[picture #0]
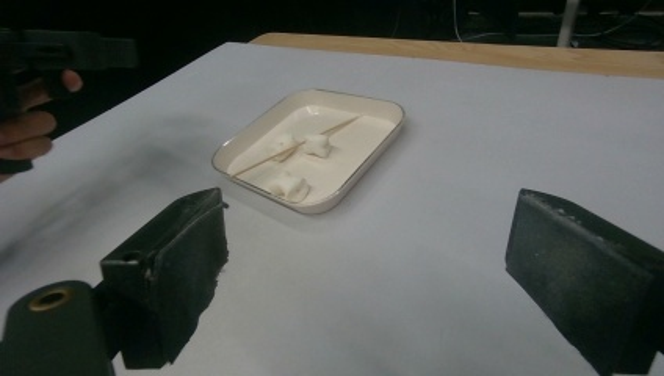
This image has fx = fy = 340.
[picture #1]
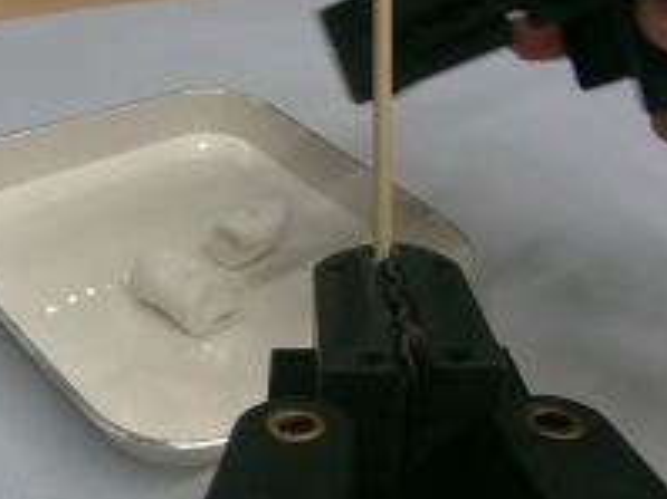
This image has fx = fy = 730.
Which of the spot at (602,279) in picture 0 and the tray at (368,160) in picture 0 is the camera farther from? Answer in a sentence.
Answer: The more distant is the tray at (368,160) in picture 0.
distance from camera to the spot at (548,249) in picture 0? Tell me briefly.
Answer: Estimated at 7.9cm.
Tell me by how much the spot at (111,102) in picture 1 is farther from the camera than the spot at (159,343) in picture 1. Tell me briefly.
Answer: About 11.0cm further away.
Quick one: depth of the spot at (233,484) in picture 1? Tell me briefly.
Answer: 6.4cm, roughly.
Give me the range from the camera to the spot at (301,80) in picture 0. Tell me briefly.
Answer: 45.2cm.
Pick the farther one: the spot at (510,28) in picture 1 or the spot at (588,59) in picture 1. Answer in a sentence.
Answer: The spot at (588,59) in picture 1, it's more distant.
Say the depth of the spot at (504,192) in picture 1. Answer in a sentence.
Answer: It's 33.5cm away.
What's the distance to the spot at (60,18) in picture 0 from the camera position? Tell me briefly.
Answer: About 89.1cm from the camera.
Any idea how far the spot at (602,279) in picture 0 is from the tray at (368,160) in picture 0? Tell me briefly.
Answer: Just about 21.5cm.
